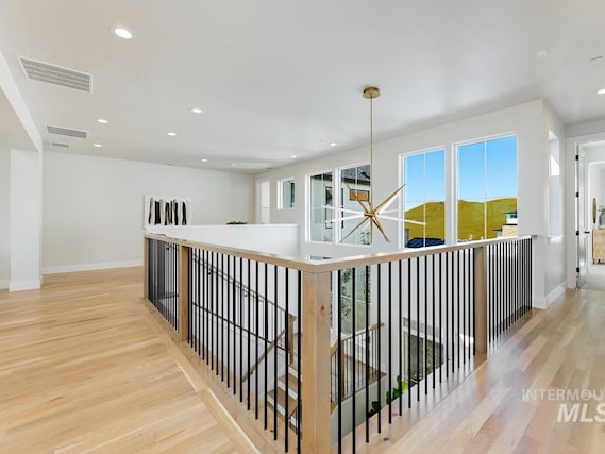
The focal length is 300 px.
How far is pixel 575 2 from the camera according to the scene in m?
2.02

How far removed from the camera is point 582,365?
2209mm

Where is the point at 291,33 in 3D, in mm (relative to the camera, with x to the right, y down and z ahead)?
(-82, -1557, 2421)

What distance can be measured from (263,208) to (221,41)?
689cm

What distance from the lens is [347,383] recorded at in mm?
4971

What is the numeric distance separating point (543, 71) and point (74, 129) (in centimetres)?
646

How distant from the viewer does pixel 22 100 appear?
12.4 feet

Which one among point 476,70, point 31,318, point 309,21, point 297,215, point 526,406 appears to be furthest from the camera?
point 297,215

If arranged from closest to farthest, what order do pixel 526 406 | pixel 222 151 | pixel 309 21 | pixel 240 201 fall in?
pixel 526 406 < pixel 309 21 < pixel 222 151 < pixel 240 201

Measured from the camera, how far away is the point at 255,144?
233 inches

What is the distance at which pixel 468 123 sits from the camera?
4.34 m

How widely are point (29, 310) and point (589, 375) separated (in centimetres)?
575

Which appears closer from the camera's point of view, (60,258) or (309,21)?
(309,21)

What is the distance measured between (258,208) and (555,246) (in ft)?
24.0

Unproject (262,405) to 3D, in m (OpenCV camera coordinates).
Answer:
(-0.27, 1.22, 2.07)

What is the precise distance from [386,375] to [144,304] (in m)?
3.93

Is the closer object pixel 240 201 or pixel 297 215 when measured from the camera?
pixel 297 215

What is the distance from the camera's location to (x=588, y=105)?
380cm

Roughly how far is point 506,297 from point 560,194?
8.16 ft

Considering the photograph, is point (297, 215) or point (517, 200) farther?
point (297, 215)

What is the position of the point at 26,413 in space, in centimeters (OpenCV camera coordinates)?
(-166, 112, 187)

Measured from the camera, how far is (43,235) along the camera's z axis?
6.63 metres

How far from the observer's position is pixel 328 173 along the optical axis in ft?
23.2
